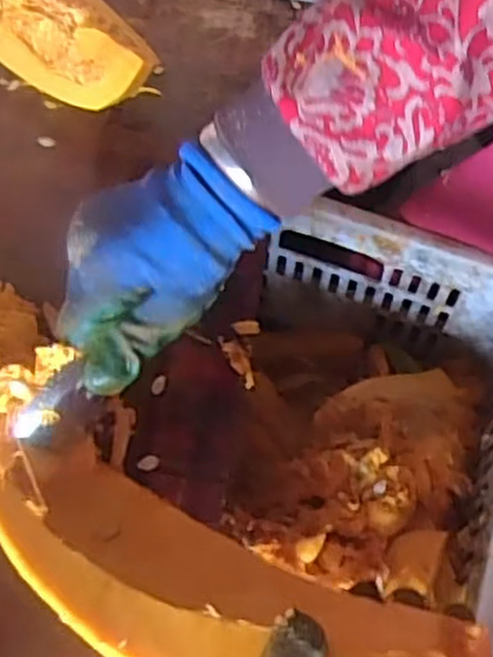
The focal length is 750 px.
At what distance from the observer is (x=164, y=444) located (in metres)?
0.444

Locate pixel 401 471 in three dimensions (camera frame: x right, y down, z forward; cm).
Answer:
(11.1, 10.0, 54.3)

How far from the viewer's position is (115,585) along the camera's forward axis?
32.3 centimetres

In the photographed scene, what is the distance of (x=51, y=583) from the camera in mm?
329

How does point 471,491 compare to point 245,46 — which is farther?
point 245,46

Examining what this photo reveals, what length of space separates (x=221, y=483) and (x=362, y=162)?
0.200 meters

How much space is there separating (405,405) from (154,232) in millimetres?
320

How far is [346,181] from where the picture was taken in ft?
1.208

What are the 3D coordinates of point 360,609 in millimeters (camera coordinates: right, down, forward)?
(47, 113, 320)

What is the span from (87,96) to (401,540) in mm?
377

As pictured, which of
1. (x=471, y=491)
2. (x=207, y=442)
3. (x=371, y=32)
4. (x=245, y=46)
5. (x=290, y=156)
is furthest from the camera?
(x=245, y=46)

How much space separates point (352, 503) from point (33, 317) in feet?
0.790

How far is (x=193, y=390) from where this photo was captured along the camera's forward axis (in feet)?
1.535

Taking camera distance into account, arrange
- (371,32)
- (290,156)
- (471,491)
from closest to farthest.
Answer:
(371,32) < (290,156) < (471,491)

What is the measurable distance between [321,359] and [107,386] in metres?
0.368

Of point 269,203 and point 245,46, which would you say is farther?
point 245,46

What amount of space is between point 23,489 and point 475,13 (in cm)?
29.6

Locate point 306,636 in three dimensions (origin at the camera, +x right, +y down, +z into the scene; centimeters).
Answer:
(2.1, 10.4, 27.1)

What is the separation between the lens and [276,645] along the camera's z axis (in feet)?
0.884

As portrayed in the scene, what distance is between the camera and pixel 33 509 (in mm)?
358

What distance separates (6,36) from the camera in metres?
0.563

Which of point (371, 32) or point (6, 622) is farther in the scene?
point (6, 622)

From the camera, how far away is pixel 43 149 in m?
0.549
